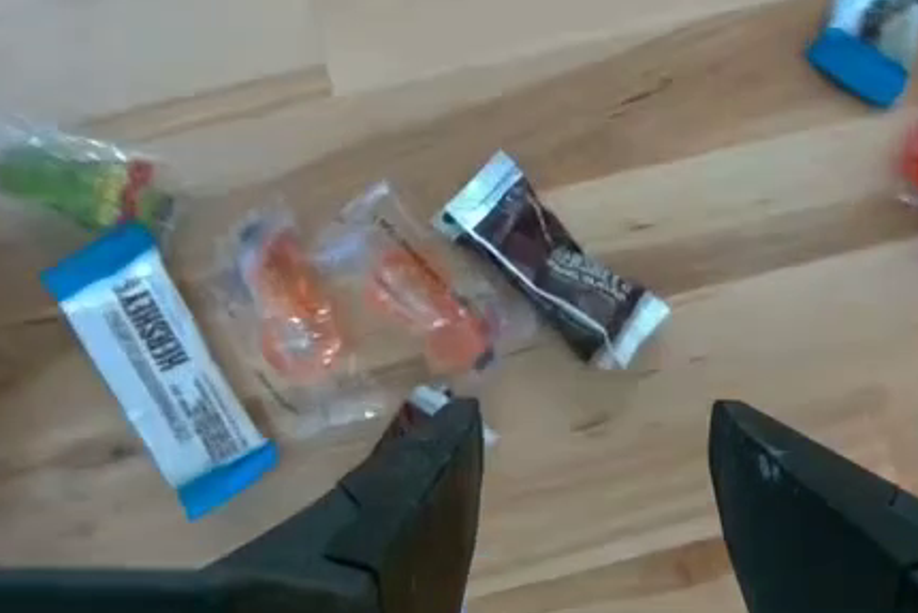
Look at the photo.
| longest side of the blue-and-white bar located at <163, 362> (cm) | 9.1 |
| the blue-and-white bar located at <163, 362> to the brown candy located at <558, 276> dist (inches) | 5.0 |
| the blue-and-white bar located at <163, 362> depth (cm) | 21.4 |
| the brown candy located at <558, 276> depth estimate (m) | 0.225 |
